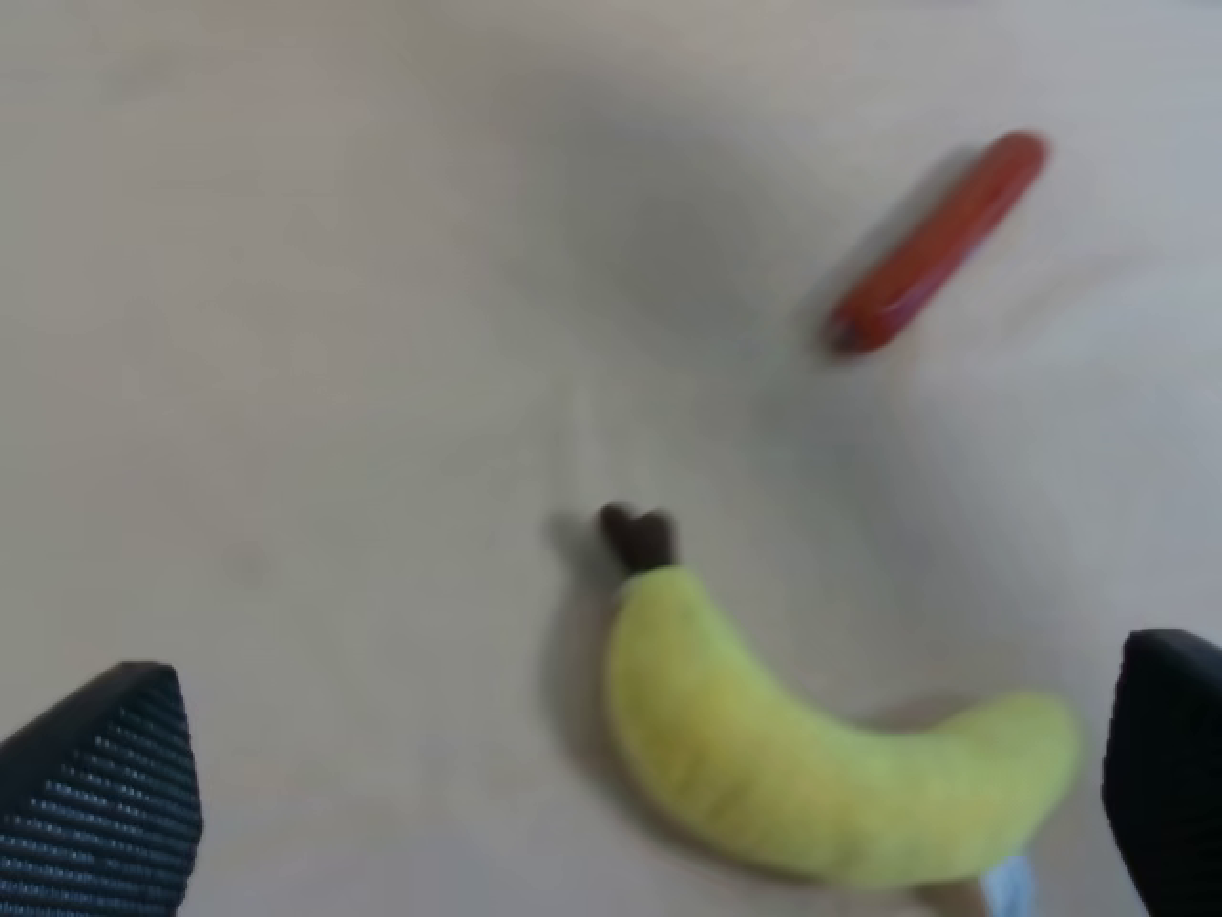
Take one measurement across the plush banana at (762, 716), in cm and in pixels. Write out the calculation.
Physical size ≈ 14.8 cm
Endpoints: (609, 645), (1028, 840)
Size in pixels = √((1028 - 609)² + (840 - 645)²) = 462 px
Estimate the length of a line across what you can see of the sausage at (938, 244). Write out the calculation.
Physical size ≈ 2.5 cm
Endpoints: (919, 225), (960, 265)
Size in pixels = √((960 - 919)² + (265 - 225)²) = 57 px
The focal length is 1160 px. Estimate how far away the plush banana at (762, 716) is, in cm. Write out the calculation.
Depth = focal length × physical size / size in pixels = 1160 × 14.8 / 462 = 37.2 cm
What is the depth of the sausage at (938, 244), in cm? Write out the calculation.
Depth = focal length × physical size / size in pixels = 1160 × 2.5 / 57 = 50.9 cm
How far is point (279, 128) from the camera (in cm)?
43.8
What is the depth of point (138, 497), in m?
0.357
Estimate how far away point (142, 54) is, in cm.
43.2
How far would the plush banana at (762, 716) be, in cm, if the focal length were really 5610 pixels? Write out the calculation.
Depth = focal length × physical size / size in pixels = 5610 × 14.8 / 462 = 179.7 cm
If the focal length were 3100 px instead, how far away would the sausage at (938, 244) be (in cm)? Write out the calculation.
Depth = focal length × physical size / size in pixels = 3100 × 2.5 / 57 = 136.0 cm
